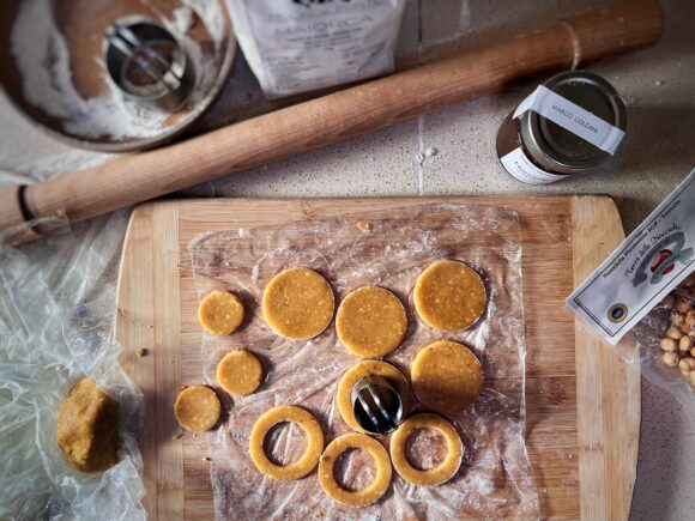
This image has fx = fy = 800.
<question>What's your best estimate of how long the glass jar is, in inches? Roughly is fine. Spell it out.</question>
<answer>Four inches</answer>
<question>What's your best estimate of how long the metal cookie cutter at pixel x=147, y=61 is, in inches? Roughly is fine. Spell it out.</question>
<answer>Three inches</answer>
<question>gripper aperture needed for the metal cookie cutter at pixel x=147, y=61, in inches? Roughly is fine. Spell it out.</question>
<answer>Two inches</answer>
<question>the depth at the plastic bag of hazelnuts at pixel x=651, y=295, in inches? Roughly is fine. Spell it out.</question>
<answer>Twenty-three inches</answer>
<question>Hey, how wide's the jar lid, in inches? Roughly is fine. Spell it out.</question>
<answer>Three inches</answer>
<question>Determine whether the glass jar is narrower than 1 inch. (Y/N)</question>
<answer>N</answer>
